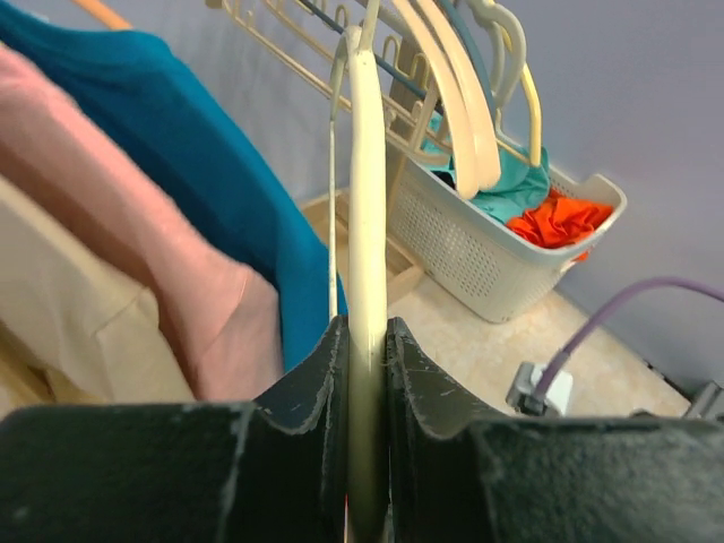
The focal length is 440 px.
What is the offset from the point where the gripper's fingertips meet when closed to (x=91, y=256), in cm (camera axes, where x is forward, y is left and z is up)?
(5.3, 12.9, 2.7)

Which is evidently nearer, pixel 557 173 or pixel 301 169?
pixel 557 173

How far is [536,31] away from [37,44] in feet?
2.355

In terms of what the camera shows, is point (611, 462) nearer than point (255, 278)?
Yes

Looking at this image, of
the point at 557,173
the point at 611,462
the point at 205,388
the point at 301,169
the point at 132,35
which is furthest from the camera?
the point at 301,169

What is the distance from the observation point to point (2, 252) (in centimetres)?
20.6

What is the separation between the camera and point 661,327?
76.0 centimetres

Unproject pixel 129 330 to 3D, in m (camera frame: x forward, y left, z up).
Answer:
(0.213, 0.116, -0.028)

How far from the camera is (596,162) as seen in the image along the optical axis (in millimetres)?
733

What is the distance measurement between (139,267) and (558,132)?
737 millimetres

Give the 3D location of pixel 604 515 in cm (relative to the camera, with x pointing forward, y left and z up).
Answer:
(2.9, -1.6, -1.6)

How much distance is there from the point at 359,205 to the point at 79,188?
172 mm

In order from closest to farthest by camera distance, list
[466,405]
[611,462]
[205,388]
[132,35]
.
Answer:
1. [611,462]
2. [466,405]
3. [132,35]
4. [205,388]

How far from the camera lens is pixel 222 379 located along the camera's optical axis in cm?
27.3

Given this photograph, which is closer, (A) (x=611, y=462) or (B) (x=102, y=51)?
(A) (x=611, y=462)

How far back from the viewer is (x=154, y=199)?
0.216 m

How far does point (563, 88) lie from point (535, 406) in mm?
585

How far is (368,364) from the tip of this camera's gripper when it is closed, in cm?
3.1

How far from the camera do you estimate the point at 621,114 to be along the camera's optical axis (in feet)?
2.214

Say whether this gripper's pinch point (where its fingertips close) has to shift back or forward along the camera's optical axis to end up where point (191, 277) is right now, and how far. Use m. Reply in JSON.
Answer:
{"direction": "forward", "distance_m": 0.081}

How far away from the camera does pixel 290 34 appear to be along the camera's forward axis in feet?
2.173

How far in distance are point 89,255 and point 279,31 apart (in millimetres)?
567

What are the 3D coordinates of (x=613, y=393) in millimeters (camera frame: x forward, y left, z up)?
(692, -389, -191)

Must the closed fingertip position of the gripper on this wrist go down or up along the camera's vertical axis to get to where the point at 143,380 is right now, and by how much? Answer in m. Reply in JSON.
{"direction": "down", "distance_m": 0.036}

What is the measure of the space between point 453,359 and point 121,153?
57.5cm

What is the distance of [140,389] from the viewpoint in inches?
8.86

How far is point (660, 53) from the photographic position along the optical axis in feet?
1.996
